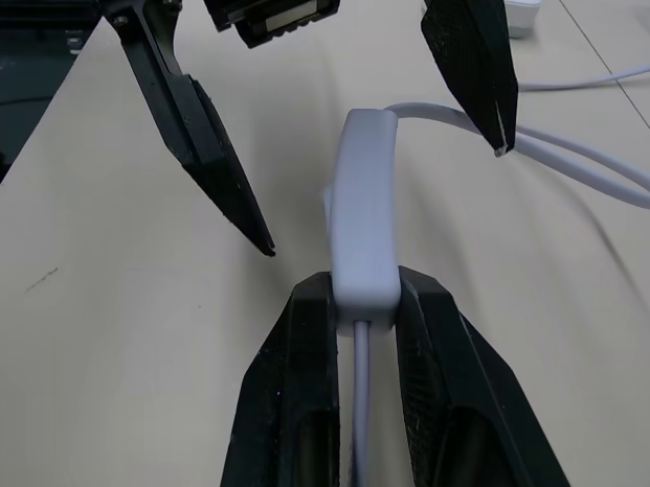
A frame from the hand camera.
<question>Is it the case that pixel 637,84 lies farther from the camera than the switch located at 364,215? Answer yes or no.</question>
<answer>yes</answer>
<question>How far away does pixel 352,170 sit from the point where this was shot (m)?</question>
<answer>0.098 m</answer>
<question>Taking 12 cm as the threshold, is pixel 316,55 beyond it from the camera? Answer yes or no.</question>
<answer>yes</answer>
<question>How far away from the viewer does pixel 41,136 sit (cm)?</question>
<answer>23.1 cm</answer>
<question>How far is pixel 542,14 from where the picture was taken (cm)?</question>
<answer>36.8 cm</answer>
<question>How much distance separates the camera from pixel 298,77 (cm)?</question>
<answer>27.9 cm</answer>
